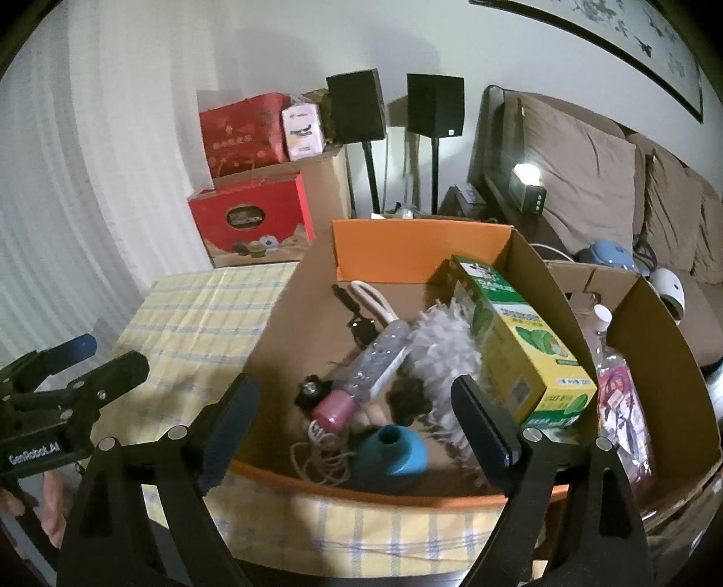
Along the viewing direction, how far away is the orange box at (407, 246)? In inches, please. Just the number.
13.4
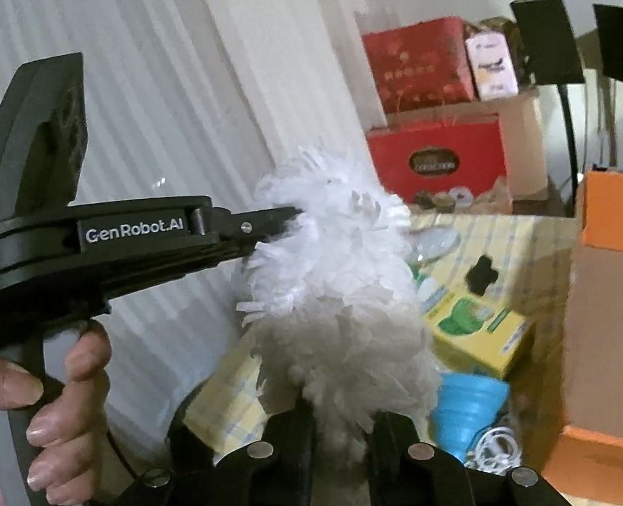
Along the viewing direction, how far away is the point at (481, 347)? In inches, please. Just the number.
8.7
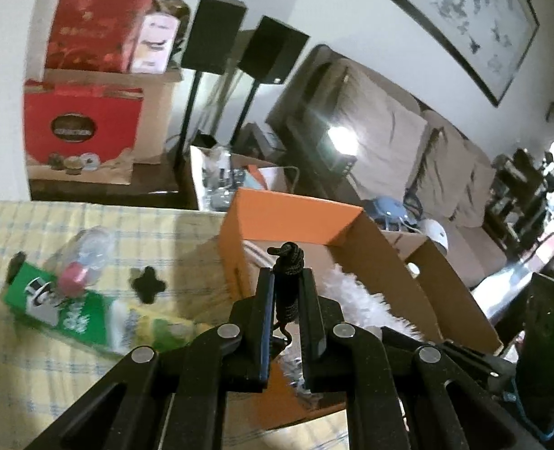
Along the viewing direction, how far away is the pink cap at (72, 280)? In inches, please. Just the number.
7.9
